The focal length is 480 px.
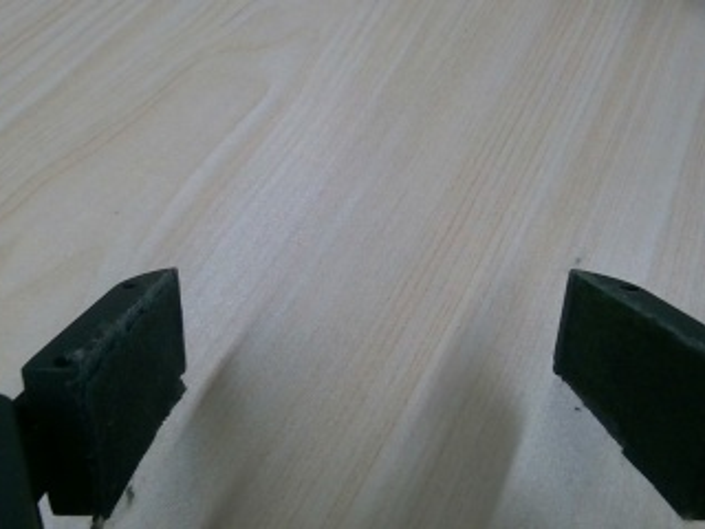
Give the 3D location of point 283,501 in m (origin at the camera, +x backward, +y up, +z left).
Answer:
(-0.102, -0.051, 0.015)

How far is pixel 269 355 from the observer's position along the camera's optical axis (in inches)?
4.55

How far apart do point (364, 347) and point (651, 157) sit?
0.354ft

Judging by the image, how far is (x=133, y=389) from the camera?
72mm

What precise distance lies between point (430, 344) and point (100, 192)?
0.331 feet

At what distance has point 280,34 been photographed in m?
0.17

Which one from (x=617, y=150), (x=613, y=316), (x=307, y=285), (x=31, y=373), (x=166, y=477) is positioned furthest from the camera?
(x=617, y=150)

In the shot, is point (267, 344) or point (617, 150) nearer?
point (267, 344)

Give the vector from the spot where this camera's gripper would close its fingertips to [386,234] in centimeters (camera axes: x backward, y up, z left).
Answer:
(-1.8, 1.6, -0.5)

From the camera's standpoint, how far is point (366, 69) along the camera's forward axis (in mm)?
159

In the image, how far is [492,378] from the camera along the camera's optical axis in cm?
11.7

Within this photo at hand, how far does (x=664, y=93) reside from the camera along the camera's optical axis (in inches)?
6.41

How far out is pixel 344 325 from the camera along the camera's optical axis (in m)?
0.12

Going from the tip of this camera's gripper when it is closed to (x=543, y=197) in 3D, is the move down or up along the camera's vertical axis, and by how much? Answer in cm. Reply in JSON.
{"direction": "up", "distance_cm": 2.7}

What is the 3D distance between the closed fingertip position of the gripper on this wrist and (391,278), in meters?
0.01

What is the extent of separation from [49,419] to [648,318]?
0.09 meters

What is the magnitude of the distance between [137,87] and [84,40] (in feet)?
0.10

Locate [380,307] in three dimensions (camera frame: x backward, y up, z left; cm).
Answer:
(-12.3, -1.1, -0.7)

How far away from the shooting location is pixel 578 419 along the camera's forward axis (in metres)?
0.11

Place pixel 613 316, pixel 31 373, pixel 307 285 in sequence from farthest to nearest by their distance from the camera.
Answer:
pixel 307 285 > pixel 613 316 > pixel 31 373

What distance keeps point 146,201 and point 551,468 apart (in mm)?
123

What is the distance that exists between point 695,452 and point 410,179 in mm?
94

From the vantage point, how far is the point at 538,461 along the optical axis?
10.9 centimetres

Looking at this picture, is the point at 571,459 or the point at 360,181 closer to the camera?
the point at 571,459

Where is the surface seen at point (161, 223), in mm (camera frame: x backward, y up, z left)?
(-130, 11, 53)

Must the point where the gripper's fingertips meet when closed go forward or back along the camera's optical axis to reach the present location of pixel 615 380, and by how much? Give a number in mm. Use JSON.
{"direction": "back", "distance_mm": 31}
